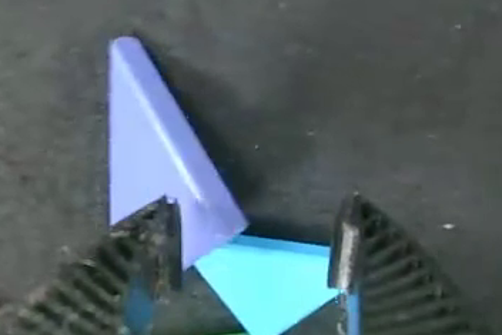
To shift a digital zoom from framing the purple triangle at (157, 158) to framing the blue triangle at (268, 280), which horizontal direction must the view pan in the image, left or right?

right

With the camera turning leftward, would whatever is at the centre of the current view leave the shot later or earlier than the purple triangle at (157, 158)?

earlier

